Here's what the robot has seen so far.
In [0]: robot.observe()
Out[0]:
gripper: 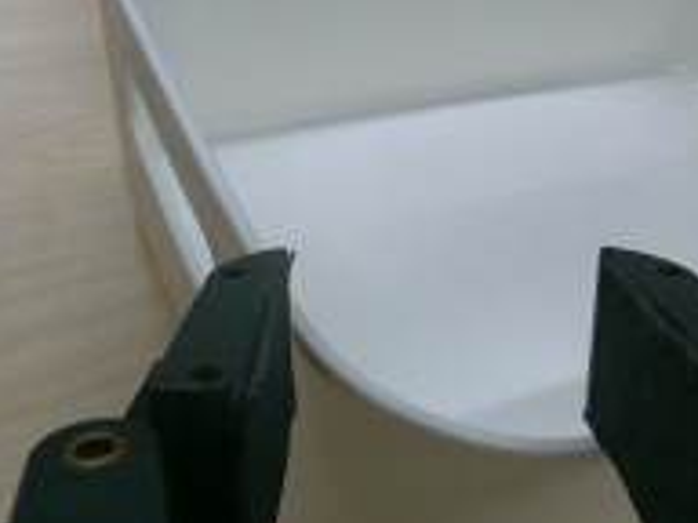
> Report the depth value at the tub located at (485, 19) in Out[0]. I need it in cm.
30.4 centimetres
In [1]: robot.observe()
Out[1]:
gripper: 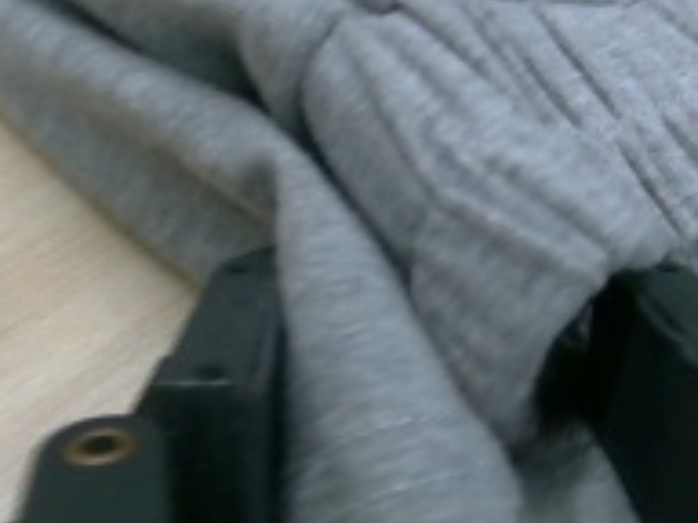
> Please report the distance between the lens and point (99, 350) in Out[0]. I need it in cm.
21.5 centimetres
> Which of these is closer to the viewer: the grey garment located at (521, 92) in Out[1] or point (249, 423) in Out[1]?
point (249, 423) in Out[1]
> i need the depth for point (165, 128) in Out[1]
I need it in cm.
10.4 centimetres
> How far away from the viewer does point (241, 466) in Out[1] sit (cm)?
7.0 centimetres
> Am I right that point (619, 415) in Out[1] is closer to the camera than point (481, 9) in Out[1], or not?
yes
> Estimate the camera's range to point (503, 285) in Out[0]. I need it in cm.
25.5 centimetres
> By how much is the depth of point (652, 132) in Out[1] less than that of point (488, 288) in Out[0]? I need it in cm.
15.4 centimetres
